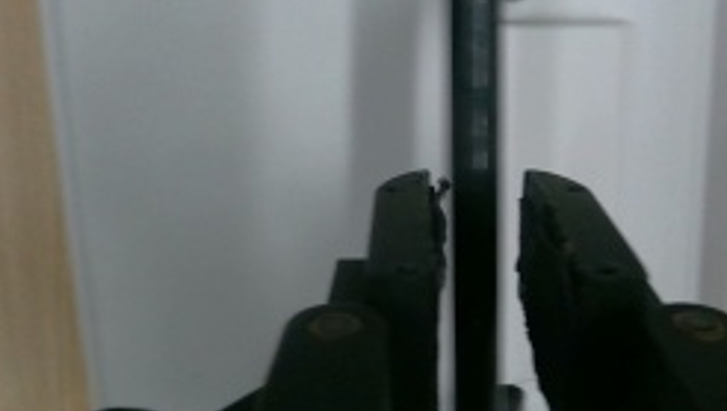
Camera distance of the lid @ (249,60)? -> 262 mm
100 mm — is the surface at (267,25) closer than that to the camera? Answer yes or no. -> no
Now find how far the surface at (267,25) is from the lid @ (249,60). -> 16 mm
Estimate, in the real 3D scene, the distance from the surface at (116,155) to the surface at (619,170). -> 218 mm
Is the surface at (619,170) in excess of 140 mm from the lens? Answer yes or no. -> yes
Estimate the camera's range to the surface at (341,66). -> 267 mm
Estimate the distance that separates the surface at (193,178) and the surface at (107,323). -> 70 mm
